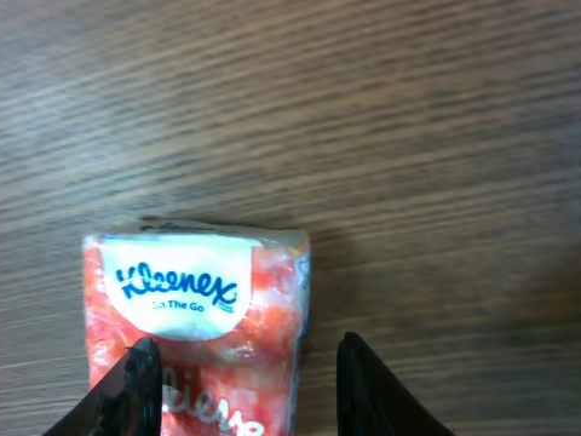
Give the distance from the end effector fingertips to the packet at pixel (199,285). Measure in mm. 24mm.
